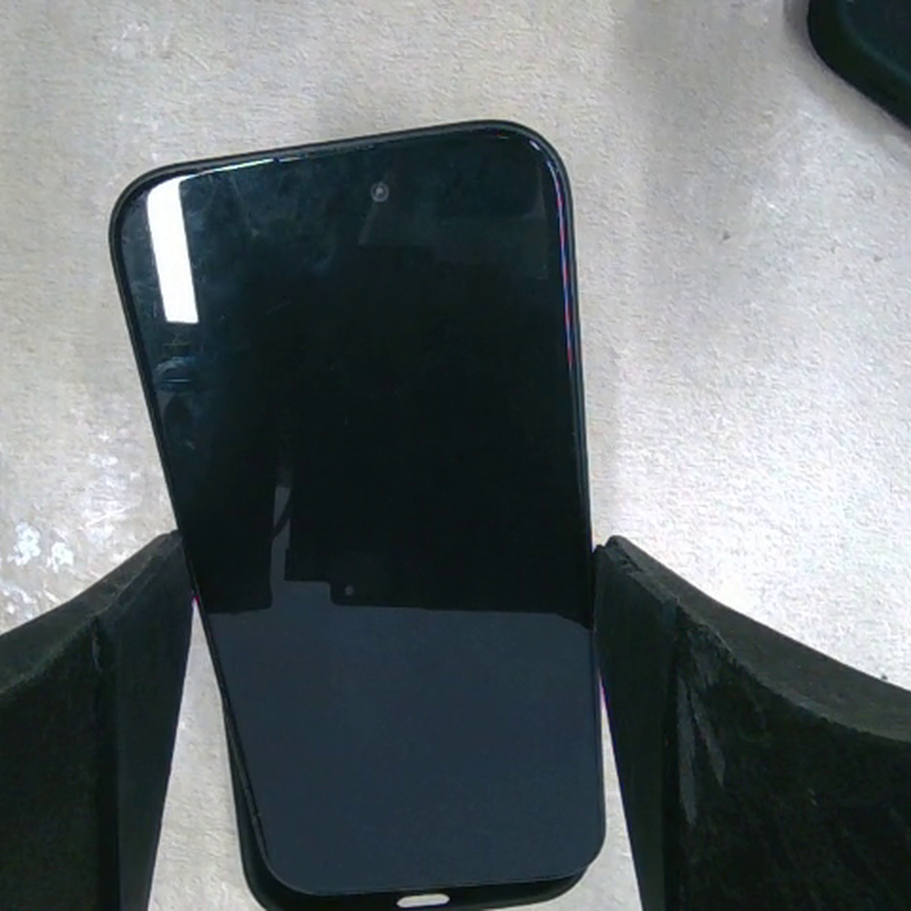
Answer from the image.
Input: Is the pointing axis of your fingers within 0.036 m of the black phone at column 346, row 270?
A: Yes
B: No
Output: B: No
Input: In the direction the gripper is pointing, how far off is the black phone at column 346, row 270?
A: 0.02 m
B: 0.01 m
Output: A: 0.02 m
